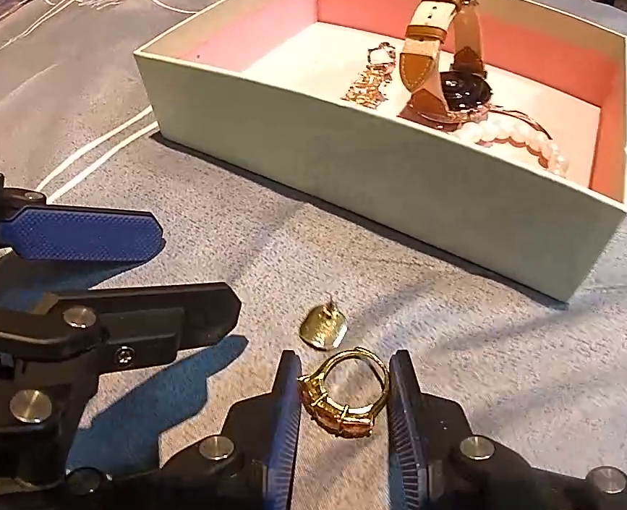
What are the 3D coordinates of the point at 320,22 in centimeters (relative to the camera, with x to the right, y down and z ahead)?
(0.3, -15.8, 27.6)

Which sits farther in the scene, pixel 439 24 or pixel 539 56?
pixel 539 56

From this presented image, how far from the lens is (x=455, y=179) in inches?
5.07

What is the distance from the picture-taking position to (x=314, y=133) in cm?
14.9

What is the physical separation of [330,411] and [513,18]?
22.0 centimetres

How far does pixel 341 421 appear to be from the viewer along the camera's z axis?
11.8 cm

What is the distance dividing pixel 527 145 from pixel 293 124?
4.53 inches

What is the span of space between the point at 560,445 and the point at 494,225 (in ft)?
0.23

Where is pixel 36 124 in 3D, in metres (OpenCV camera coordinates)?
(-0.168, -0.077, 0.222)

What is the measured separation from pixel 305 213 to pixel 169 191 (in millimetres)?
60

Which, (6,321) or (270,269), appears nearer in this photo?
(6,321)

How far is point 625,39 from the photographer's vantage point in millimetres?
168

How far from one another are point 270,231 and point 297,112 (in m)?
0.04

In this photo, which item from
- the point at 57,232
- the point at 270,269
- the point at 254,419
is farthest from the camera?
the point at 270,269

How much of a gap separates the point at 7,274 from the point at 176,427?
0.10 metres

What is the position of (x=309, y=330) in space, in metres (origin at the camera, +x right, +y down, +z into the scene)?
(-0.001, 0.024, 0.138)

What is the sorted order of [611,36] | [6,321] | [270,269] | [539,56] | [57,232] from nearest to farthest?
[6,321] → [57,232] → [270,269] → [611,36] → [539,56]

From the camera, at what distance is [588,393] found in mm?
108

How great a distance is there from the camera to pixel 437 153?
0.12 m

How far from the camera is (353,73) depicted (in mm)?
233

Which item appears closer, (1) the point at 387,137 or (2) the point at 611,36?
(1) the point at 387,137

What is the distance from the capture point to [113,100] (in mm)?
227

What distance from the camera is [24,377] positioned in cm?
6.4
